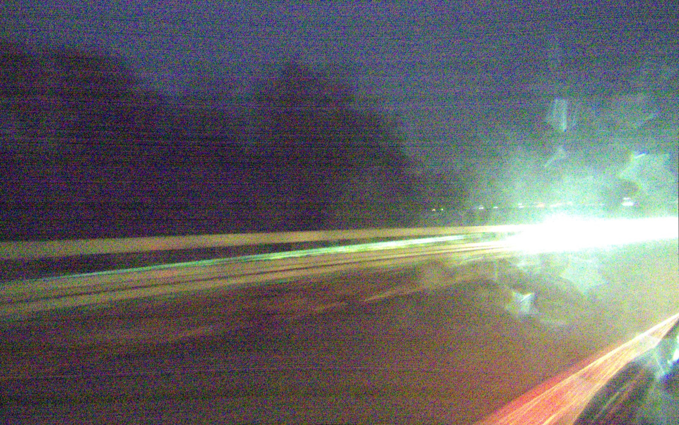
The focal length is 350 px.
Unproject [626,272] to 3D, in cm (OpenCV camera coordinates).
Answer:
(716, 152, 862)

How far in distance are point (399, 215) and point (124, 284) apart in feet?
97.9

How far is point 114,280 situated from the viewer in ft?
59.5

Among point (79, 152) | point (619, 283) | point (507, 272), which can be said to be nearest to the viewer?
point (619, 283)

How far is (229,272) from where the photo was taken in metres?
19.3

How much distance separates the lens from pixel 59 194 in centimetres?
2713

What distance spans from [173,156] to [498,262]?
43.8 meters

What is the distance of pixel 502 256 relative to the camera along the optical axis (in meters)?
9.80

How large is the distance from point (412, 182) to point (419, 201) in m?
2.42

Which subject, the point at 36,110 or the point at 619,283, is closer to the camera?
the point at 619,283

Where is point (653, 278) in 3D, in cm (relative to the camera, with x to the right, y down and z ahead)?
(726, 152, 801)

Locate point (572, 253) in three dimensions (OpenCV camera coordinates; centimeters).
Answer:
(753, 137, 1115)

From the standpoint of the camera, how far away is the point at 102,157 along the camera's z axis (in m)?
28.0

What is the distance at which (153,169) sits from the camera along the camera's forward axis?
131ft

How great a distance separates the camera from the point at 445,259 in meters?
8.56

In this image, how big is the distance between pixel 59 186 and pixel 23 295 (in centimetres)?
1391

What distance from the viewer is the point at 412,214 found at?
4001 cm

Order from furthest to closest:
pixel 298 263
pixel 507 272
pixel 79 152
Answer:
pixel 79 152 > pixel 298 263 > pixel 507 272

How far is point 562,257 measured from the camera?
34.0 ft

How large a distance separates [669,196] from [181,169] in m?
36.4

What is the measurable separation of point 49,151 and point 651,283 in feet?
111

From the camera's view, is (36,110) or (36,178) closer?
(36,110)

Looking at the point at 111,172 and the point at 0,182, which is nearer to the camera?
the point at 111,172
